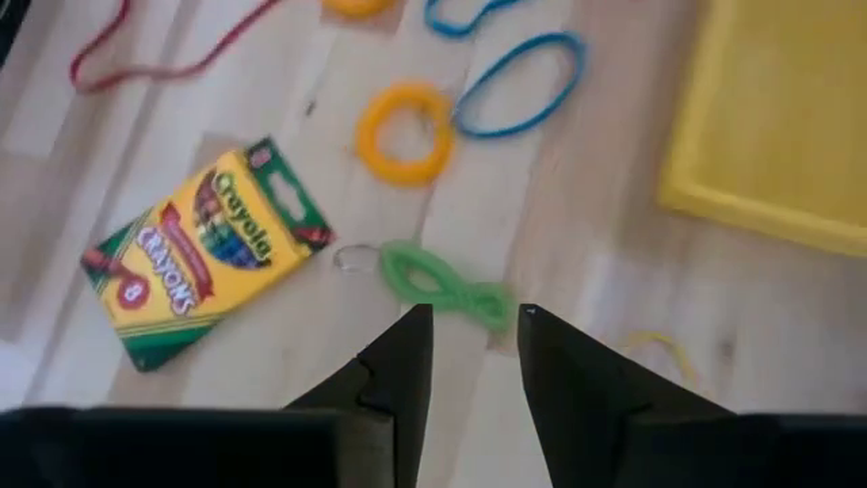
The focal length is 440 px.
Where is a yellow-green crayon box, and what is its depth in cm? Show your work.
Location: (221, 239)
Endpoints: (111, 317), (299, 184)
Apparent size = √((299 − 111)² + (317 − 184)²) = 230 px
Real size ≈ 11.3 cm
Depth = focal length × real size ÷ apparent size = 440 × 11.3 ÷ 230 = 21.6 cm
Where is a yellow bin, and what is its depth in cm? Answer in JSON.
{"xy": [766, 168], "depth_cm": 20.1}
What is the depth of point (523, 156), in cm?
21.8
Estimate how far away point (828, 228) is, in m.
0.173
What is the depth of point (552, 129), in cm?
21.9
